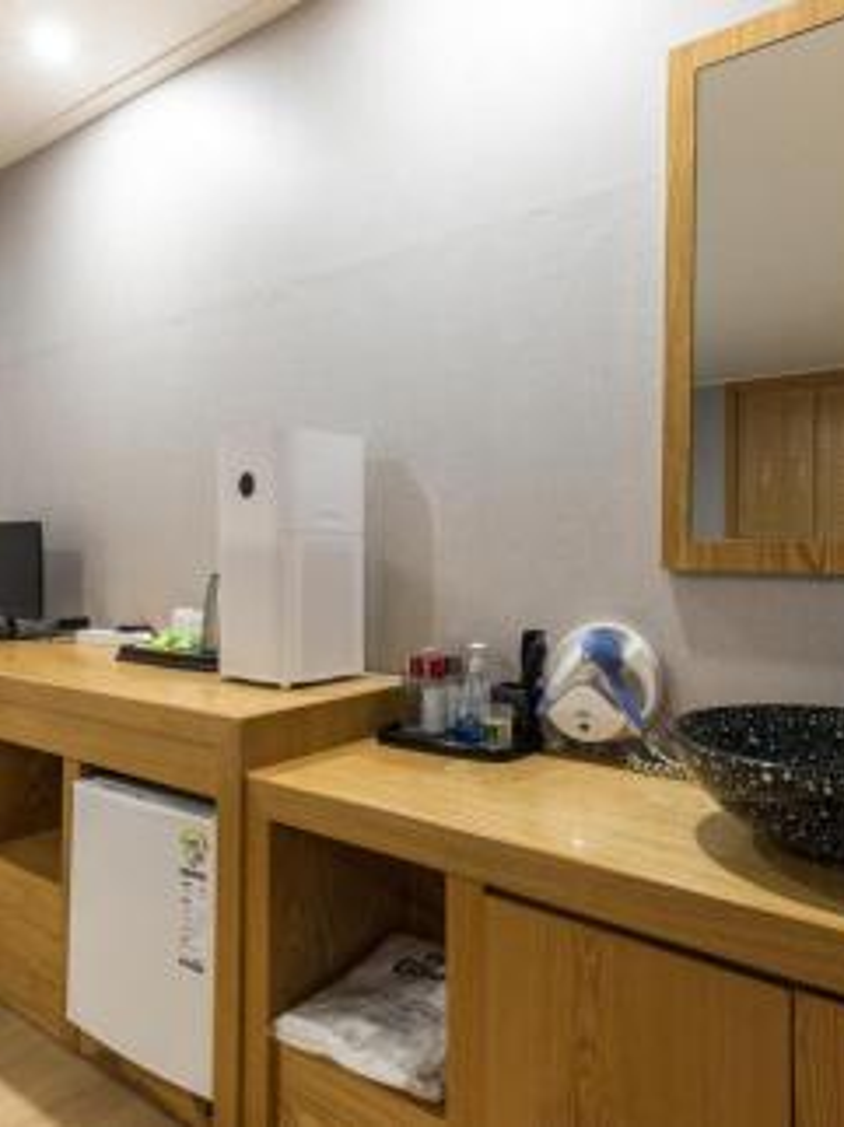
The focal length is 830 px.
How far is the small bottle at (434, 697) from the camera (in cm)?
175.9
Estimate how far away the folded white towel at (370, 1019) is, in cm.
146.1
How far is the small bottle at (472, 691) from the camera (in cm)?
174.2
